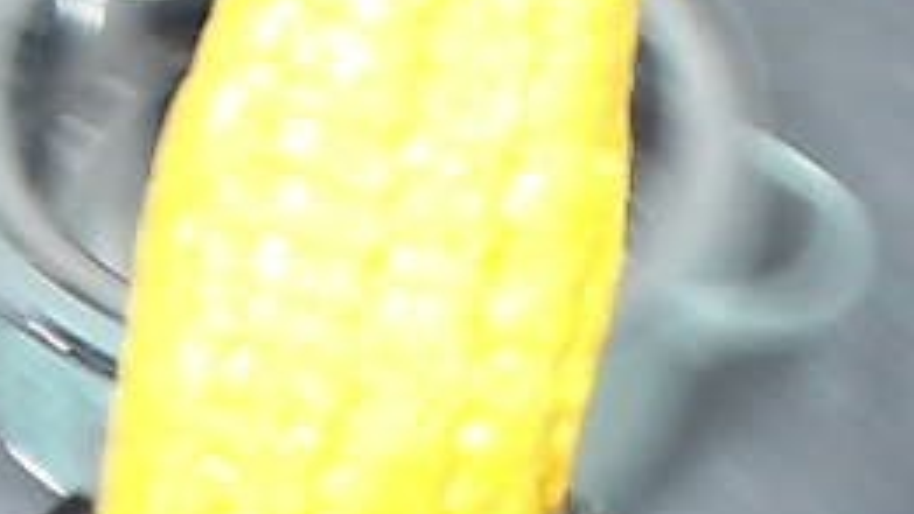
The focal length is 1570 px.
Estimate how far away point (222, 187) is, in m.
0.108
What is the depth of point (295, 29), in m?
0.109
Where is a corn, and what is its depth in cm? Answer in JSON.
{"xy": [379, 250], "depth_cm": 10.8}
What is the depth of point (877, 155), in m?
0.635
